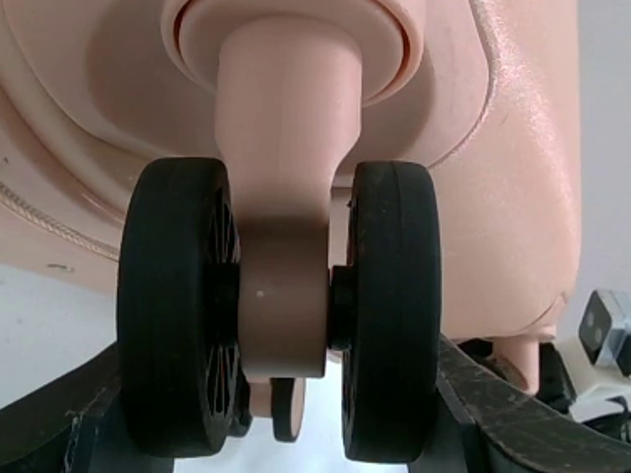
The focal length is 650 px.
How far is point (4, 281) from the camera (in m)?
0.295
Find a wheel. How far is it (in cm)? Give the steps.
Position in the image: (178, 264)
Opposite edges: (178, 159), (178, 457)
Span in pixels = 457 - 159 = 298 px
Physical span ≈ 4.9 cm
Distance = focal length × physical span / span in pixels = 650 × 4.9 / 298 = 10.7 cm
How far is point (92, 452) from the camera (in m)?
0.087
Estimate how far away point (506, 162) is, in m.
0.168
